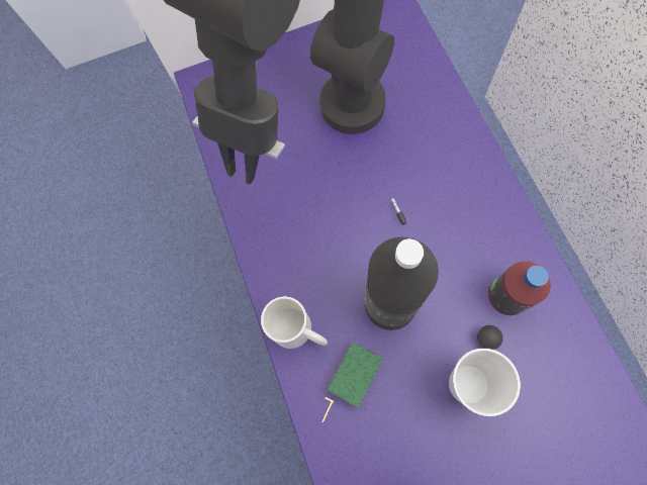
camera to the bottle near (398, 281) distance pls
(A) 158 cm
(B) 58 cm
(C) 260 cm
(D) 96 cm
B
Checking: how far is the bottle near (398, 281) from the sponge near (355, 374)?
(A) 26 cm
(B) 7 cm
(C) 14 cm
A
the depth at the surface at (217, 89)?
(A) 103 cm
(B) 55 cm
B
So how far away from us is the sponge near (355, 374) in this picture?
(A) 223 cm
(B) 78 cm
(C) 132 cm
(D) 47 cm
B
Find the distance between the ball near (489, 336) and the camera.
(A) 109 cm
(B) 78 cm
B
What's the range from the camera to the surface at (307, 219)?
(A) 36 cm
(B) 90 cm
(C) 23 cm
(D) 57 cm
B
